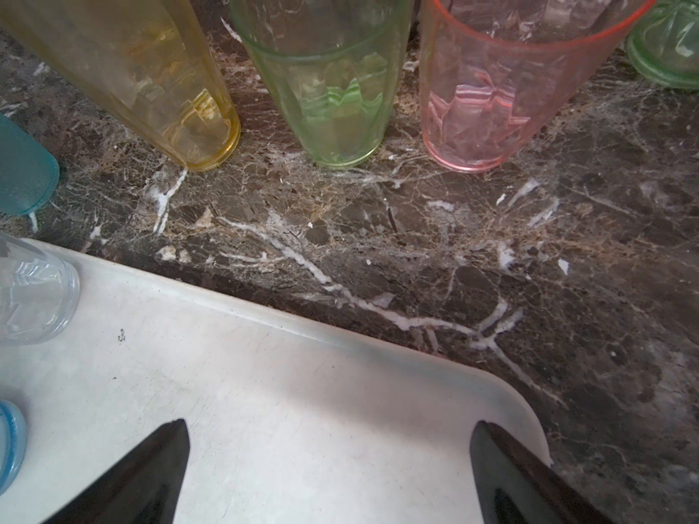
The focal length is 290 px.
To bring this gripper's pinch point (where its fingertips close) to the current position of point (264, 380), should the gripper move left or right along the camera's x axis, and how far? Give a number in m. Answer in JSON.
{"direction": "left", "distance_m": 0.043}

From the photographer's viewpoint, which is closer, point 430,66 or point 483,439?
point 483,439

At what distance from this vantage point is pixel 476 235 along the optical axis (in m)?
0.188

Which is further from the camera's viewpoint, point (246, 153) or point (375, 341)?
point (246, 153)

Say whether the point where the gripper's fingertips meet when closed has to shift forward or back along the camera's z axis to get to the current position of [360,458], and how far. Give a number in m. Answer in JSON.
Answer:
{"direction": "forward", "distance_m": 0.064}

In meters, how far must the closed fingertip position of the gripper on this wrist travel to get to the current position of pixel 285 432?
0.084

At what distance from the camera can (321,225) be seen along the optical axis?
0.199m

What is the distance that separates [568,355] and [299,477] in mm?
157

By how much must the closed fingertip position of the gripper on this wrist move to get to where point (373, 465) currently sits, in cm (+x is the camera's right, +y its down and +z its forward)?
(2.1, 4.8, 6.3)

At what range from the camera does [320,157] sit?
0.197m

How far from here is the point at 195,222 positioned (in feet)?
0.685

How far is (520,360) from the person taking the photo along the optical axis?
167mm

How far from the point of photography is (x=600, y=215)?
185 mm

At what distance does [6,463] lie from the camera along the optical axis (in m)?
0.163

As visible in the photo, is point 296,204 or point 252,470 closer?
point 252,470

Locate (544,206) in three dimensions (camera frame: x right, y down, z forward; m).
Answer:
(0.117, -0.031, 0.189)

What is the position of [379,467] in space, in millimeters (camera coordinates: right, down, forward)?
(15, 102, 154)

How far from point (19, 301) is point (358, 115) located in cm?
22.6

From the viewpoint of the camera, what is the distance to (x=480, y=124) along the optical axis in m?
0.151

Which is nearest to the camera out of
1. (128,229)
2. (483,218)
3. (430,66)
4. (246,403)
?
(430,66)

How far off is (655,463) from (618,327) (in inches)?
2.37

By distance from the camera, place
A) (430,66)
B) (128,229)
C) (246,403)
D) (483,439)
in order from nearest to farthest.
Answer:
(483,439) → (430,66) → (246,403) → (128,229)

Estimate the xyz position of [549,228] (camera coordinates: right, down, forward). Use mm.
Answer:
(117, -18, 185)

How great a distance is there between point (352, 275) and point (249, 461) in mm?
117

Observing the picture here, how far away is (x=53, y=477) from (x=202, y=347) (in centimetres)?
11.9

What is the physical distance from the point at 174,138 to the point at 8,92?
24.7 cm

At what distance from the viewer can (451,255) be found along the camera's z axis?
0.609 feet
